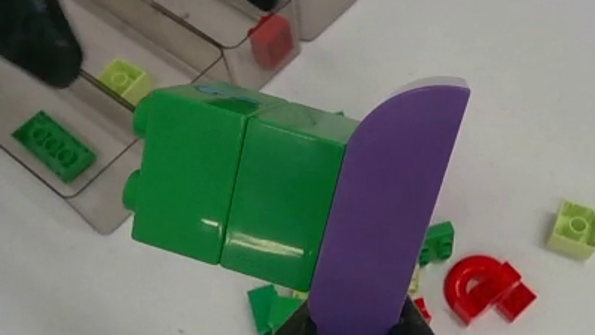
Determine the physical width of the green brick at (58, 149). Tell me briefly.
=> The real-world width of the green brick at (58, 149) is close to 3.1 centimetres.
